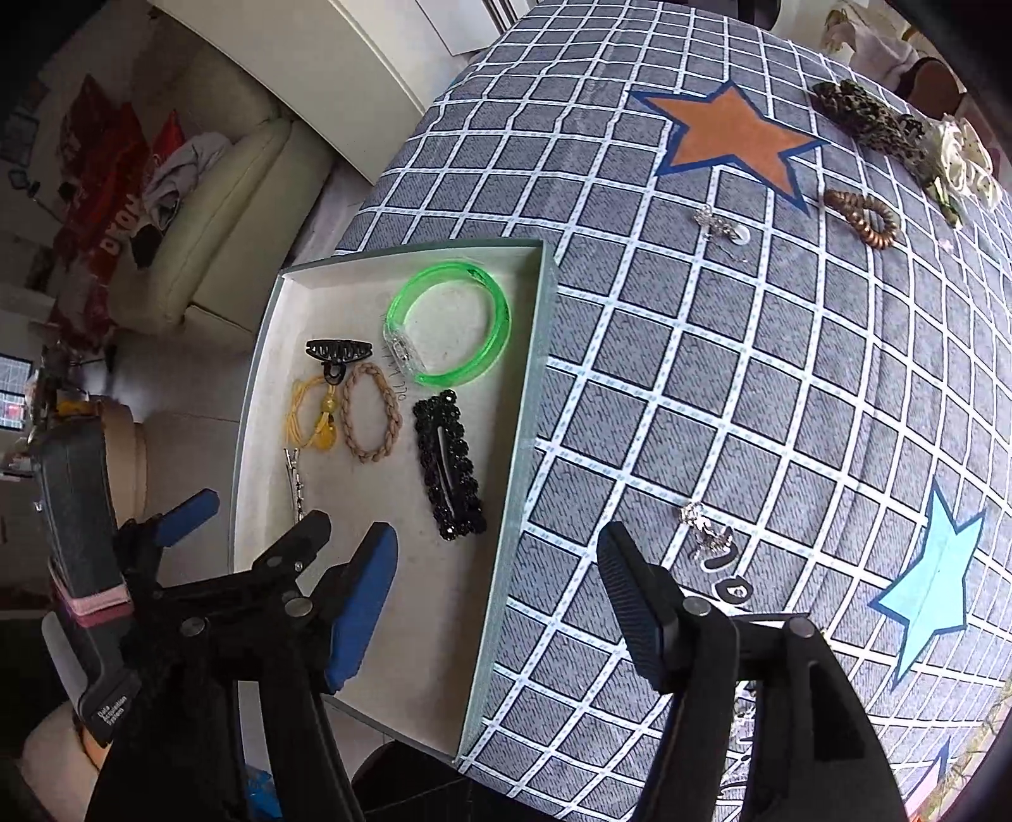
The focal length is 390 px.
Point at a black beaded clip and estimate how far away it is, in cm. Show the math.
Location: (450, 465)
Endpoints: (429, 397), (464, 536)
Apparent size = √((464 - 429)² + (536 - 397)²) = 143 px
Actual size ≈ 8.2 cm
Distance = focal length × actual size / apparent size = 390 × 8.2 / 143 = 22.4 cm
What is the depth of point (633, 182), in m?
0.205
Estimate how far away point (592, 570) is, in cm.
19.2
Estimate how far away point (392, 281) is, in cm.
25.3
